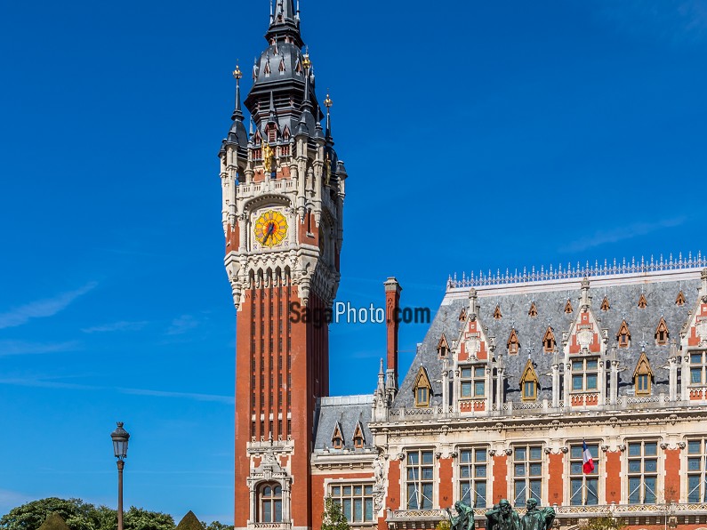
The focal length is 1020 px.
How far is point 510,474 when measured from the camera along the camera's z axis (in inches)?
2500

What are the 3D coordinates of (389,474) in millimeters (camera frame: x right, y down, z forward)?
(2409, 13844, 66695)

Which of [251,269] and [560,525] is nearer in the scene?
[560,525]

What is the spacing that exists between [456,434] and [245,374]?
19.1 m

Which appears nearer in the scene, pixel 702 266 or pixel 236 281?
pixel 702 266

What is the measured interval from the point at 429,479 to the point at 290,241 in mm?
22029

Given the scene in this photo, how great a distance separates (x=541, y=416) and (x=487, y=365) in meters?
4.84

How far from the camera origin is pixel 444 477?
65.1m

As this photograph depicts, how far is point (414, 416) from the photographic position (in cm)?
6644

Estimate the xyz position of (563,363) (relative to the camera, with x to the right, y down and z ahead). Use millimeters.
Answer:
(13208, 6200, 63822)

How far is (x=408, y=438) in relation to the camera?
66370 mm

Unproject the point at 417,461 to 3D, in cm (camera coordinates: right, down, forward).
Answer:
(419, 1291, 6617)

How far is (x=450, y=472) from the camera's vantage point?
64.9 metres

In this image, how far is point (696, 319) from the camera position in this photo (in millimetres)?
61948

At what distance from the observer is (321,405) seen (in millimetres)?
77951

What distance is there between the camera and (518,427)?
63.9 m

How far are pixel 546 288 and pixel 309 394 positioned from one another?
1972 cm

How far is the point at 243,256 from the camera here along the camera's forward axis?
7880cm

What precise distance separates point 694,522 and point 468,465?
46.3 ft

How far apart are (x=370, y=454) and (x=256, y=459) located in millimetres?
8762
